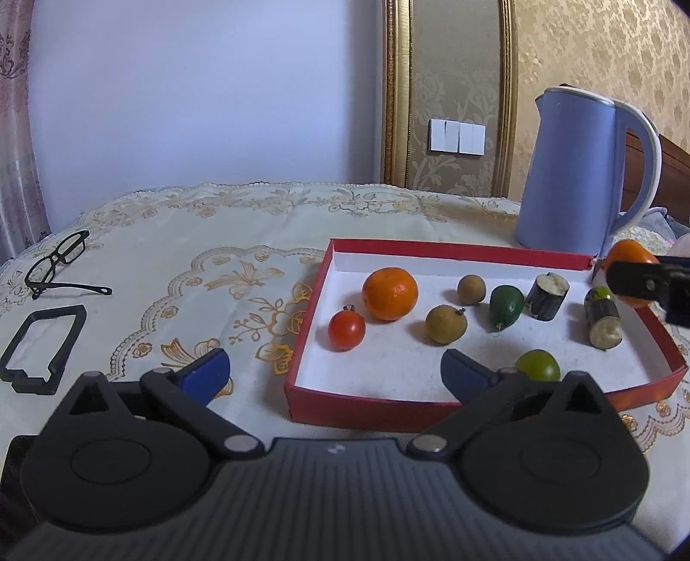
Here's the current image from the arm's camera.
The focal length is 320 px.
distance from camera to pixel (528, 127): 822 millimetres.
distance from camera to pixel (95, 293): 283 millimetres.
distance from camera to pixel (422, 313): 260 millimetres.
